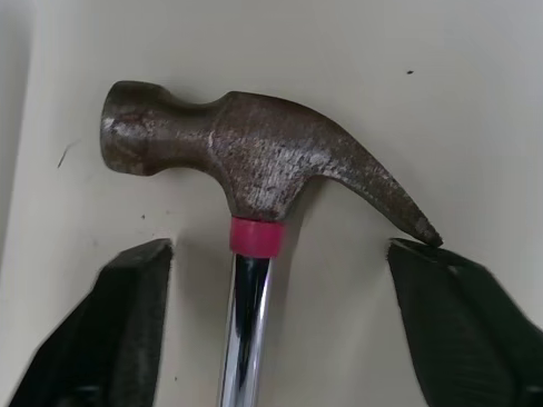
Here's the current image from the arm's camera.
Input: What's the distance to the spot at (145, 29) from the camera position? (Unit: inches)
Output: 3.9 in.
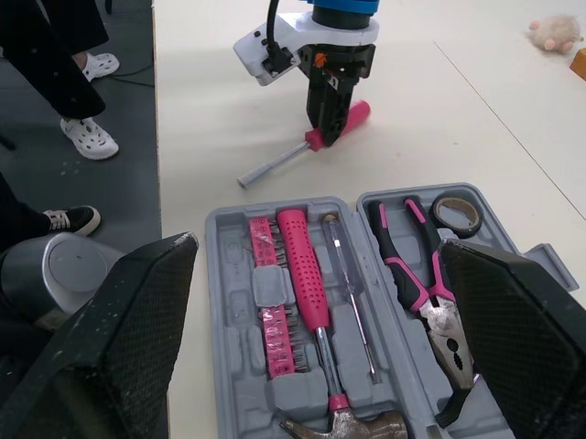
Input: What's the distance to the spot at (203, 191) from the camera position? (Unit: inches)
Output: 13.2 in.
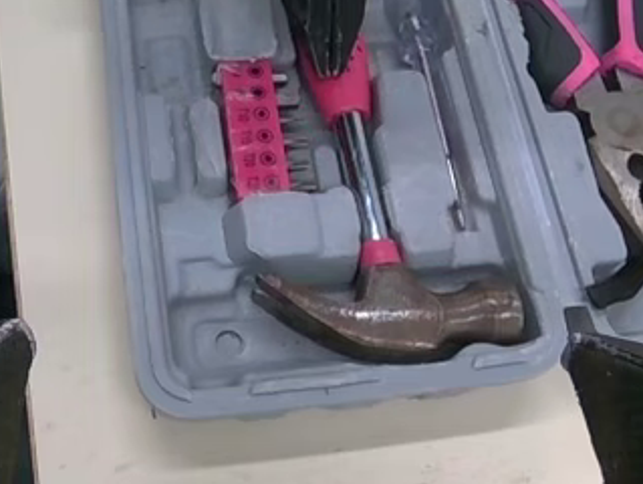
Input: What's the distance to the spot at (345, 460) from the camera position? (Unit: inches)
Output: 8.6 in.
